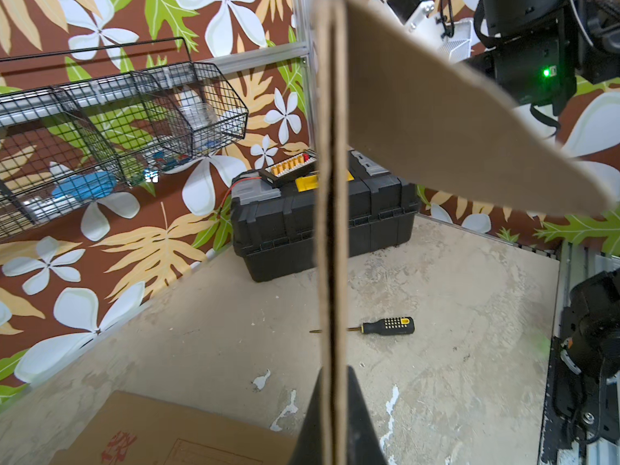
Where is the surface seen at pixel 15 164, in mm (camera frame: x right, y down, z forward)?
(-440, -97, 463)

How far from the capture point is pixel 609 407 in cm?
34.3

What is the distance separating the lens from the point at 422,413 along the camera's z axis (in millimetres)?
391

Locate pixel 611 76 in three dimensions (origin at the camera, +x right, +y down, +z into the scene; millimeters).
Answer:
(232, -113, 184)

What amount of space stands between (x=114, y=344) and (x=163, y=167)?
34.3 centimetres

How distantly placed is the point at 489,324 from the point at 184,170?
0.70m

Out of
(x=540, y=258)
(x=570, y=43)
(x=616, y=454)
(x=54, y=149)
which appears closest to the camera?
(x=570, y=43)

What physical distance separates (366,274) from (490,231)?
0.39 meters

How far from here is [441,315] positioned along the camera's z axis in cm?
50.2

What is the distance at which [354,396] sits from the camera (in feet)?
0.25

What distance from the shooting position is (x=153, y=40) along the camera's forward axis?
19.87 inches

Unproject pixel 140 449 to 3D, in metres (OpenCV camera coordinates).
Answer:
(-0.237, 0.288, 0.422)

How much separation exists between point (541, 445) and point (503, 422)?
0.05 m

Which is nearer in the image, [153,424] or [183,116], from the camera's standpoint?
[153,424]

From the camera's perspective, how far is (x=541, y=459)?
12.96 inches

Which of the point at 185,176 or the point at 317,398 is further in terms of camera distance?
the point at 185,176

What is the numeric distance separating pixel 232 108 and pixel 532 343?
2.563 ft

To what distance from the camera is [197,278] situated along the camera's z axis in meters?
0.69

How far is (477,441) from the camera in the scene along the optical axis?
1.163ft

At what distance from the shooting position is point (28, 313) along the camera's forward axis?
53.5 centimetres

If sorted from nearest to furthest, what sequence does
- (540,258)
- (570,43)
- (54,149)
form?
(570,43)
(54,149)
(540,258)

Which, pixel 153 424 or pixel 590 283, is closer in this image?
pixel 590 283

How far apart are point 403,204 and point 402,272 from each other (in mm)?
144
